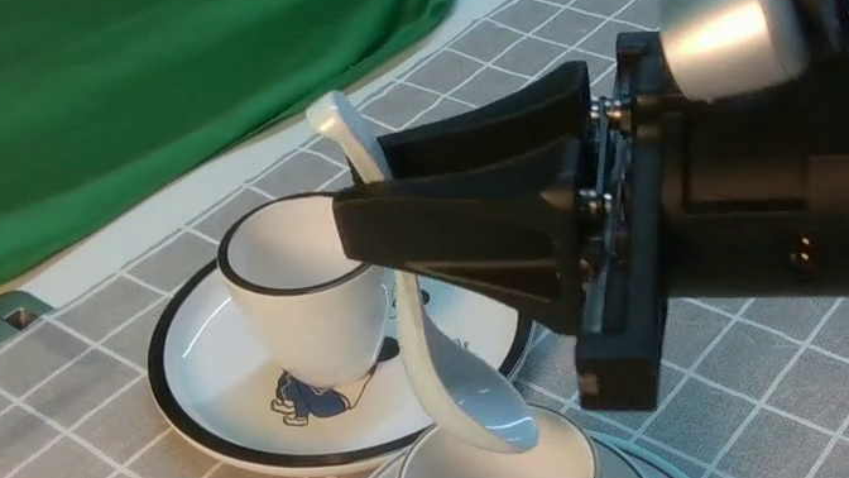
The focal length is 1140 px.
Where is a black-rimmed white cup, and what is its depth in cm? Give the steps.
Position in the image: (310, 297)
Edge pixels: (252, 211), (370, 368)
Size in the image = sqrt((370 - 252)^2 + (368 - 211)^2) = 196 px
Actual size: about 9.3 cm
Distance = focal length * actual size / size in the image = 1140 * 9.3 / 196 = 54.1 cm
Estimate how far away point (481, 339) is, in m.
0.58
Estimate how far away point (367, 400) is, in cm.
55.4
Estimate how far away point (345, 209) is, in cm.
31.6
